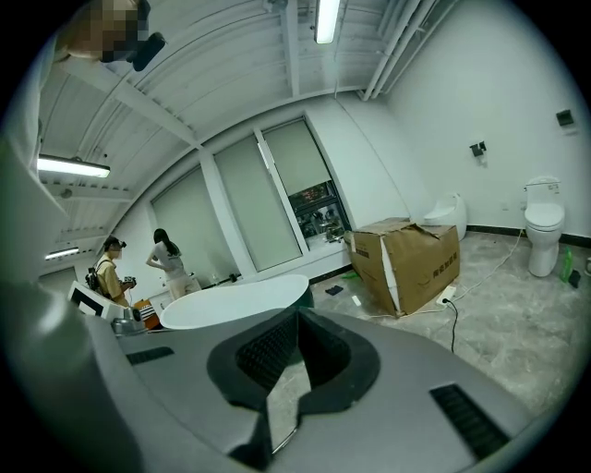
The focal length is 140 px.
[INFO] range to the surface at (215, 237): 216cm.
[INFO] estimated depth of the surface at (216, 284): 224cm.
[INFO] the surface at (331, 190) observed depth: 218cm.
